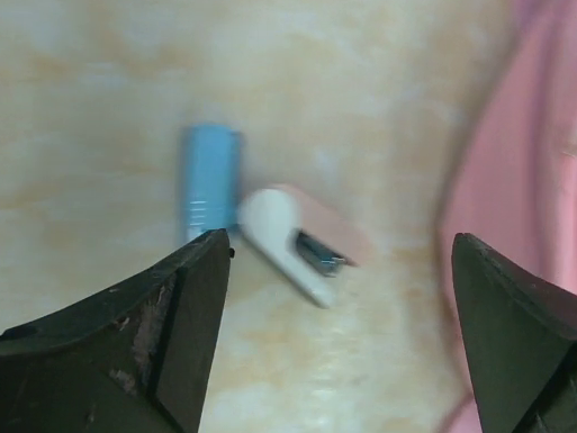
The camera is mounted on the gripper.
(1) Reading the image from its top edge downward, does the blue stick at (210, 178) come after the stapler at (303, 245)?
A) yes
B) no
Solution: B
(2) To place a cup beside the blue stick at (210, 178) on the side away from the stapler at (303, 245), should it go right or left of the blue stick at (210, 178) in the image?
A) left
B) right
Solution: A
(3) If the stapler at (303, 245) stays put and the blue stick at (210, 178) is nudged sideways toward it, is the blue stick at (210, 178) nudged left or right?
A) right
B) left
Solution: A
